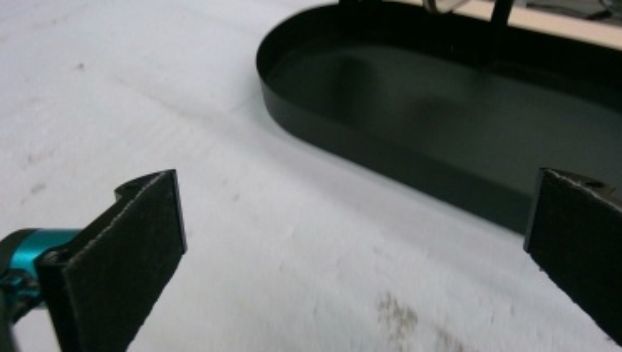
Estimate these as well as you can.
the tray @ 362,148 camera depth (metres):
0.207
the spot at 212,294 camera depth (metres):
0.175
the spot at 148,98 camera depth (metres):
0.279
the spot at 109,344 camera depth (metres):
0.065
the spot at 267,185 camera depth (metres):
0.216
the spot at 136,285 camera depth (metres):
0.073
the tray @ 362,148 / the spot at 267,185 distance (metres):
0.060
